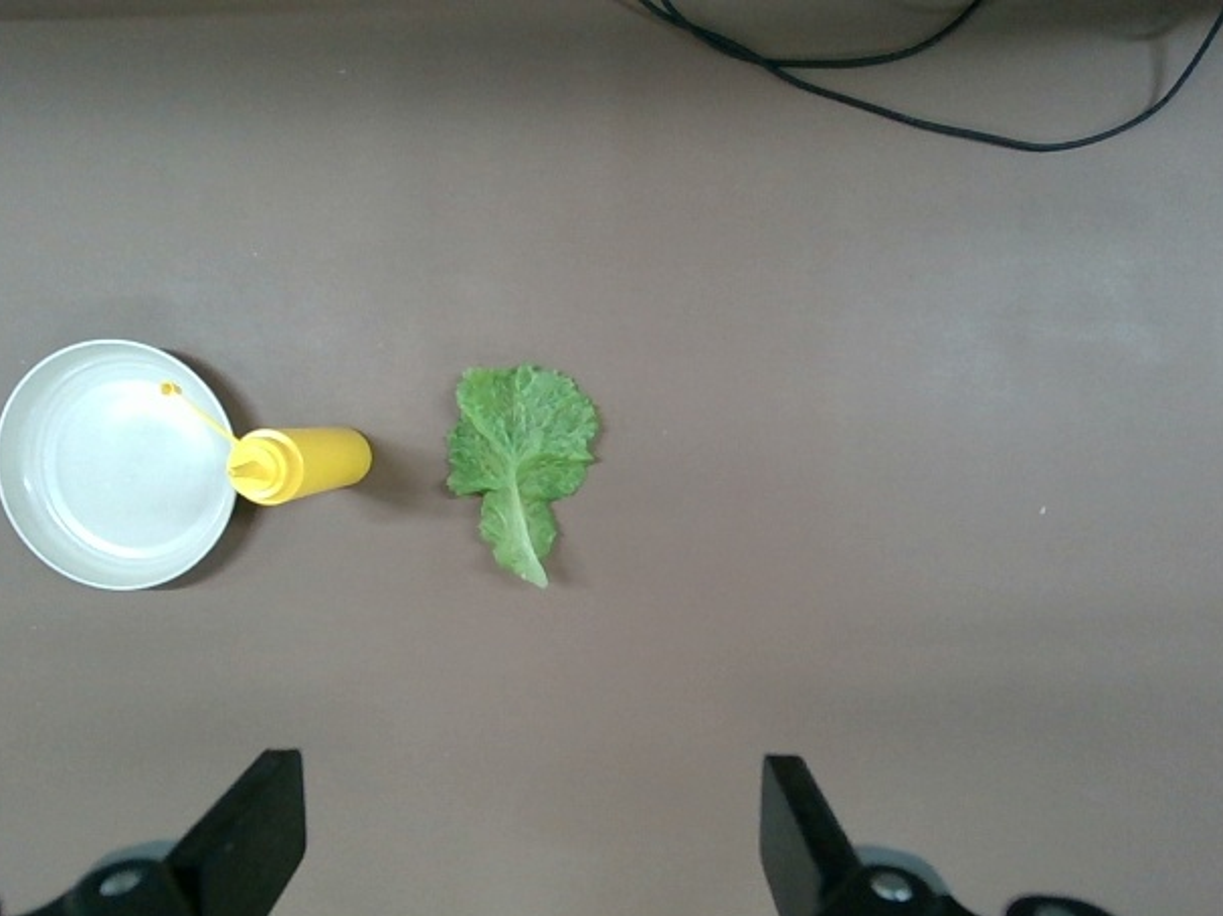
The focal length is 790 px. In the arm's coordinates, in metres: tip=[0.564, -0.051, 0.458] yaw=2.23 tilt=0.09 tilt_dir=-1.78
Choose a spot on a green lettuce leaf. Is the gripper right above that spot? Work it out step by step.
Green lettuce leaf: pixel (520, 439)
Where the gripper would land: (608, 538)
Gap right in the image ≈ -0.065 m
Gap up in the image ≈ 0.078 m
Image right, in the arm's axes = (cos(yaw), sin(yaw)) = (cos(2.23), sin(2.23)) = (-0.612, 0.790)
Image up, in the arm's axes = (-sin(yaw), cos(yaw)) = (-0.790, -0.612)
Move = gap right × image right + gap up × image up = -0.065 × (-0.612, 0.790) + 0.078 × (-0.790, -0.612) = (-0.022, -0.099) m
Goal = tip + move = (0.564, -0.051) + (-0.022, -0.099) = (0.542, -0.150) m
Length of the move = √((-0.022)² + (-0.099)²) = 0.101 m
Lined up (within 0.02 m)? 0.101 ≥ 0.02, so no
